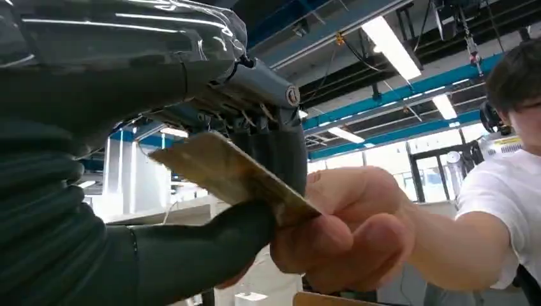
What distance is the spot at (193, 204) from the camera at? I need it in inches.
20.0
What distance is the spot at (270, 268) from the camera at? I need it in inches.
19.1
I'd like to know the distance between the spot at (270, 268) and the spot at (193, 204). I need it in inches.
7.2
